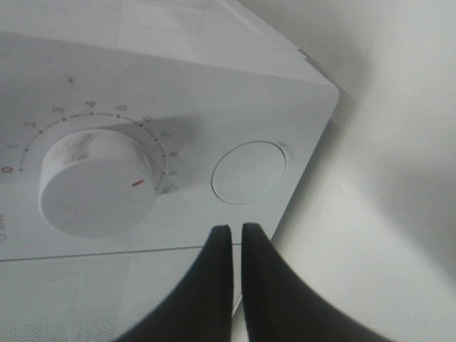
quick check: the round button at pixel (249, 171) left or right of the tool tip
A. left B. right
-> B. right
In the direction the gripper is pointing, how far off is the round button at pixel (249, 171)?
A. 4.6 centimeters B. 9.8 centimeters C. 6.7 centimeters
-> A. 4.6 centimeters
